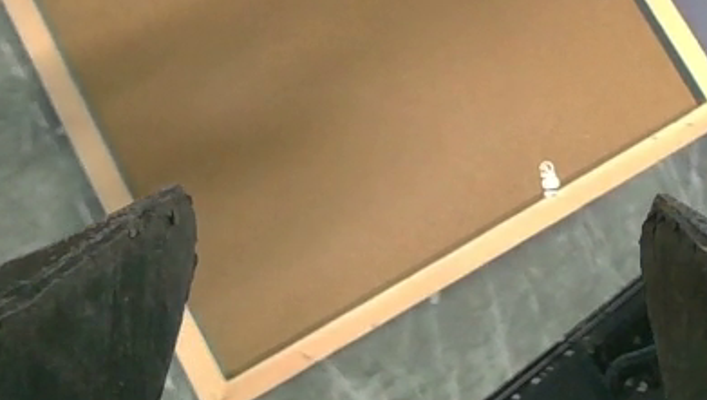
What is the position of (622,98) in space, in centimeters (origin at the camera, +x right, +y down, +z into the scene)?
(15.6, -5.8, 43.5)

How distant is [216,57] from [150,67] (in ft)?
0.114

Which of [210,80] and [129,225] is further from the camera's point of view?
[210,80]

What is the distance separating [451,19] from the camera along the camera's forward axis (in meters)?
0.447

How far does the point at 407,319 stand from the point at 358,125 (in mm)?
138

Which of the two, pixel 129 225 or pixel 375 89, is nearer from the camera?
pixel 129 225

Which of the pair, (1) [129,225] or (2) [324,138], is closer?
(1) [129,225]

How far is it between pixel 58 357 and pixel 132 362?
24 millimetres

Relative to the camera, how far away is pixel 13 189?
1.401 ft

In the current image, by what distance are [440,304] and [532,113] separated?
0.490 ft

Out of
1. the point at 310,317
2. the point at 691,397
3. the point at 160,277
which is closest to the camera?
the point at 691,397

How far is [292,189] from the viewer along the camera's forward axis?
0.428 meters

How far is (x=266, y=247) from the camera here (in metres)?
0.423

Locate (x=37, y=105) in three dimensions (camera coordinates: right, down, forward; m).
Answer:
(-0.171, -0.053, 0.446)

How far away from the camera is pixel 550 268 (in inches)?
22.48

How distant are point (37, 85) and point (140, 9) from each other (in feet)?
0.234

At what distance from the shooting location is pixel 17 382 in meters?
0.095

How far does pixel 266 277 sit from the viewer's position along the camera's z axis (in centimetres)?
42.2

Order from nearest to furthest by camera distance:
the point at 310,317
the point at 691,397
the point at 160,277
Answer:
the point at 691,397 → the point at 160,277 → the point at 310,317

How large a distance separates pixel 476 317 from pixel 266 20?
0.780 ft

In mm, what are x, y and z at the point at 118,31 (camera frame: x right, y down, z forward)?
(-127, -93, 436)

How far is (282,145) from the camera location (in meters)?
0.432

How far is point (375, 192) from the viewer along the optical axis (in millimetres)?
430
